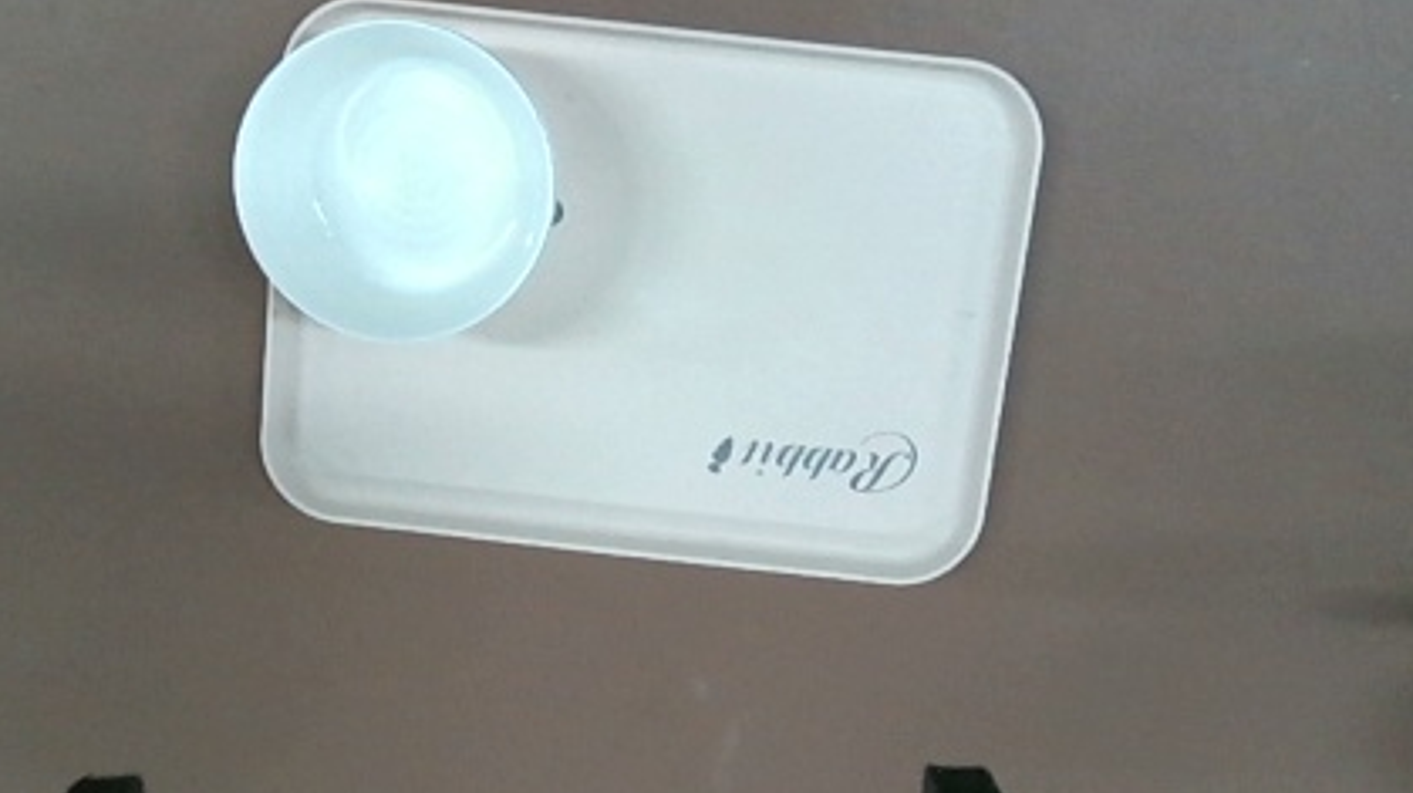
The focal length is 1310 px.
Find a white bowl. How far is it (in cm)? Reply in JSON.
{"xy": [392, 160], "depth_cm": 52.1}
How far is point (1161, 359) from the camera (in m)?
0.543
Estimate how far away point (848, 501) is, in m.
0.555
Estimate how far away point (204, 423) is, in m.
0.562
